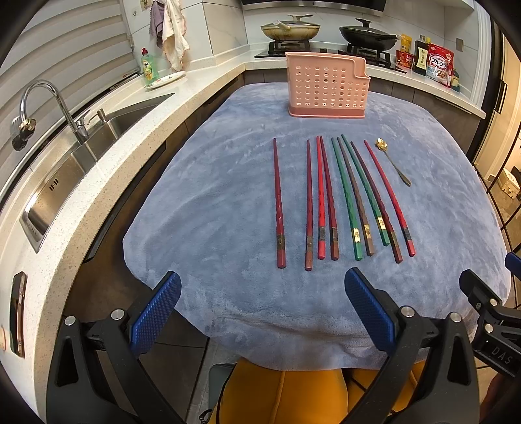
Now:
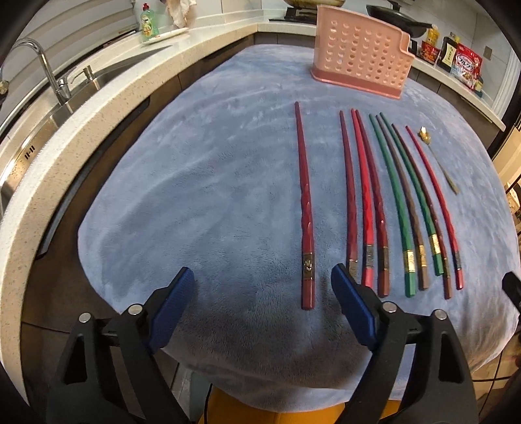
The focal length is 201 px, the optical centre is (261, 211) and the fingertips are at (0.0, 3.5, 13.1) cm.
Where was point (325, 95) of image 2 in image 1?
[297, 129]
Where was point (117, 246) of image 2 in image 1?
[158, 245]
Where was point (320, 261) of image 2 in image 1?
[288, 239]
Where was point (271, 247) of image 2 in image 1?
[257, 234]
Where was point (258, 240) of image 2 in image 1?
[250, 231]
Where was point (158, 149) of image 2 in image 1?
[180, 182]
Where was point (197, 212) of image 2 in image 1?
[211, 219]
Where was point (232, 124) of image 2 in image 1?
[230, 161]
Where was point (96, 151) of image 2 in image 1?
[131, 184]
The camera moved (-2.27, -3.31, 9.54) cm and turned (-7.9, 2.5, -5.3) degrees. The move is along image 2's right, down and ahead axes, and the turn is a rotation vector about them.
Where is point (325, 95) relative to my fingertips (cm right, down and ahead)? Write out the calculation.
Match in image 1: (297, 129)
Lens distortion: too large to triangulate
Depth ≈ 25.5 cm
Right of the camera ≈ 9.6 cm
Down from the camera ≈ -17.4 cm
Offset = (right, down, depth) - fingertips = (9.6, -17.4, 25.5) - (0.0, 3.5, 13.1) = (9.6, -20.9, 12.4) cm
Would closing now pinch that exact spot? no
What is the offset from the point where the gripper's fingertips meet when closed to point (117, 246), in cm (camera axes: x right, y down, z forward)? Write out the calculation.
Match in image 1: (158, 245)
Lens distortion: too large to triangulate
Depth ≈ 14.2 cm
Right of the camera ≈ -12.8 cm
Down from the camera ≈ 3.1 cm
Offset = (right, down, depth) - fingertips = (-12.8, 3.1, 14.2) - (0.0, 3.5, 13.1) = (-12.8, -0.4, 1.1) cm
Would closing now pinch that exact spot? no
